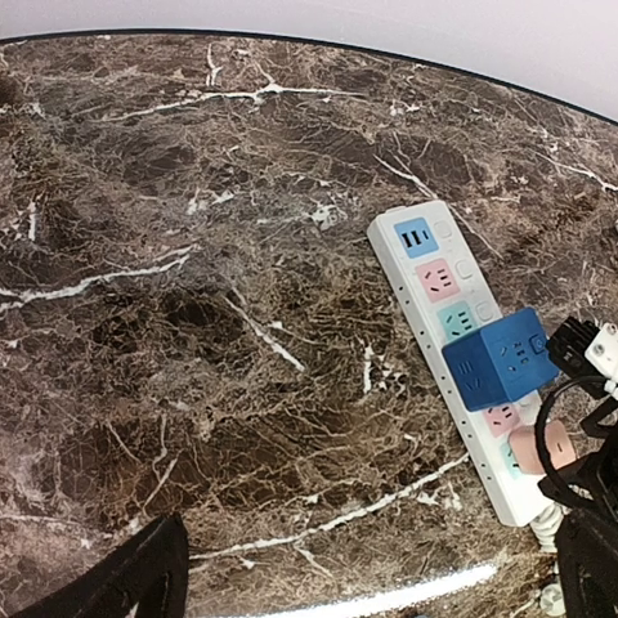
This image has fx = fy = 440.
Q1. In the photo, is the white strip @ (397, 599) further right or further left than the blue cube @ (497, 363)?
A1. left

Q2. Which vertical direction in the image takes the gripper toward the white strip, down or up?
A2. down

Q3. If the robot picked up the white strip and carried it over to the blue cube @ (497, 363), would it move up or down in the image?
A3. up

